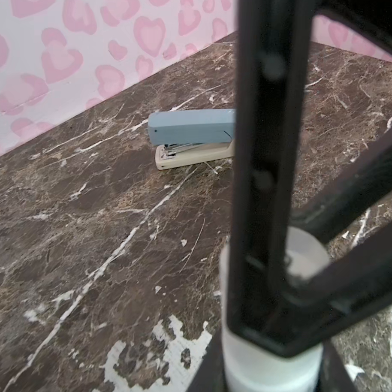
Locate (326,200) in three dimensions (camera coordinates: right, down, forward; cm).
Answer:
(3.4, 0.1, 7.0)

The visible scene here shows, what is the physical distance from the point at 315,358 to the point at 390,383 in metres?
0.207

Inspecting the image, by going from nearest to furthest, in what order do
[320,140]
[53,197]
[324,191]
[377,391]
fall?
1. [324,191]
2. [377,391]
3. [320,140]
4. [53,197]

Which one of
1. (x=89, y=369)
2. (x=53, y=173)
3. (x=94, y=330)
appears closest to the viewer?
(x=89, y=369)

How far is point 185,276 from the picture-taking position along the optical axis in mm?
311

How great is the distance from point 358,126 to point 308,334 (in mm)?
423

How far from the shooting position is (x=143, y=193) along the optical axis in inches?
15.90

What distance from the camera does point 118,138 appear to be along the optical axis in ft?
1.621

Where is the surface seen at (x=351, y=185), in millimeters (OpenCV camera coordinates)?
(39, -2, 66)

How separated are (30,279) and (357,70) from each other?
572mm

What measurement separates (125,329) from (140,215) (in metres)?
0.125

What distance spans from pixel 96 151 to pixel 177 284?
0.261 meters

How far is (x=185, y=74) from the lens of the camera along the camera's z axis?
59.5 centimetres

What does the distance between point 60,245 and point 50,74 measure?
0.312 m

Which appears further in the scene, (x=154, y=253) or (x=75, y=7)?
(x=75, y=7)

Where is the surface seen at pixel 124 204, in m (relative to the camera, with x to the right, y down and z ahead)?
(-0.082, 0.008, 0.398)

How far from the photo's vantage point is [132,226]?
1.222ft

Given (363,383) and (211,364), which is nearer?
(211,364)

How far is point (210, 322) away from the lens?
0.275m

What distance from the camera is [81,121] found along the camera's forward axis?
55.0 centimetres

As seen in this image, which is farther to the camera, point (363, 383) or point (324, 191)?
point (363, 383)

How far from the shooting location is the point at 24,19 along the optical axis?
50.1 cm

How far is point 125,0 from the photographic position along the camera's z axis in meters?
0.565
